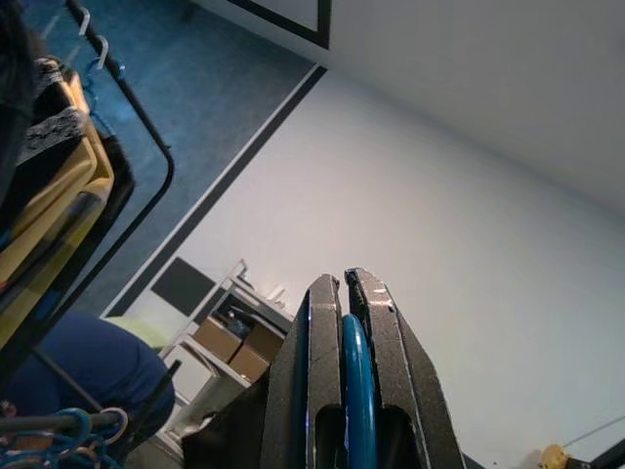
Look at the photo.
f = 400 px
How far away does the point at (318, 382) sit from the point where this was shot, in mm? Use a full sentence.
The depth of the point at (318, 382) is 71 millimetres.
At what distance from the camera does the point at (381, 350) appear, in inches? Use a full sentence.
From the lens, the point at (381, 350) is about 3.0 inches away.
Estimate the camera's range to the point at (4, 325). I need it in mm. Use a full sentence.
From the viewpoint of this photo, the point at (4, 325) is 457 millimetres away.
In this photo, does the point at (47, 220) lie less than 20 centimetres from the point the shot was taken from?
No.
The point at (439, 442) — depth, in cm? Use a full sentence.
Seen from the camera, the point at (439, 442) lies at a depth of 6.4 centimetres.
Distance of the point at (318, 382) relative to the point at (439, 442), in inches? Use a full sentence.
Taking depth into account, the point at (439, 442) and the point at (318, 382) are 0.9 inches apart.
